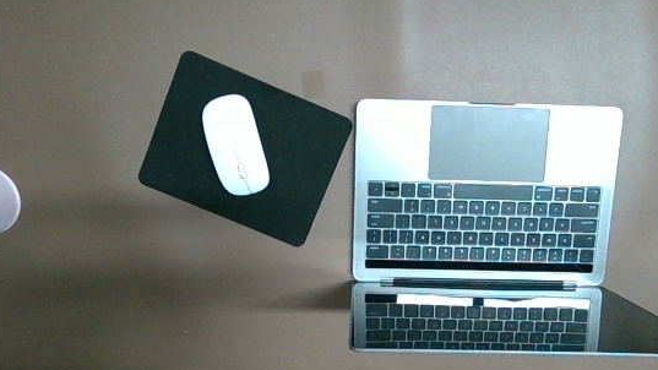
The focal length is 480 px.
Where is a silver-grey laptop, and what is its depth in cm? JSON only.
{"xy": [484, 200], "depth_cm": 55.0}
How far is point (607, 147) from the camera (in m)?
0.543
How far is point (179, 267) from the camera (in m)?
0.566
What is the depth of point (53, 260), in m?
0.562
